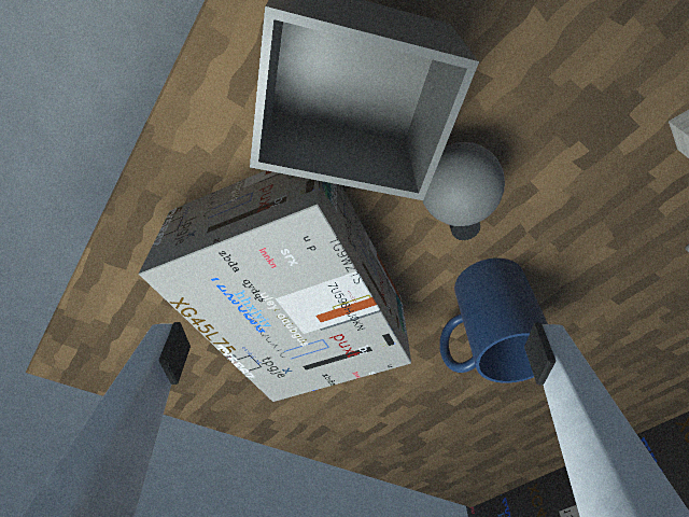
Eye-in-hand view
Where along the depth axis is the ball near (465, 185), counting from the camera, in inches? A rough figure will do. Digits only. 13
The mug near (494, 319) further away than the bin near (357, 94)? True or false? true
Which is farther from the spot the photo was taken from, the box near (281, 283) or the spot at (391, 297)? spot at (391, 297)
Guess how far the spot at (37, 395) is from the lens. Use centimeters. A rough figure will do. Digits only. 168
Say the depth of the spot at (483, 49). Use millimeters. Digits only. 317
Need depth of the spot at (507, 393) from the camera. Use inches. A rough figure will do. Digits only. 24
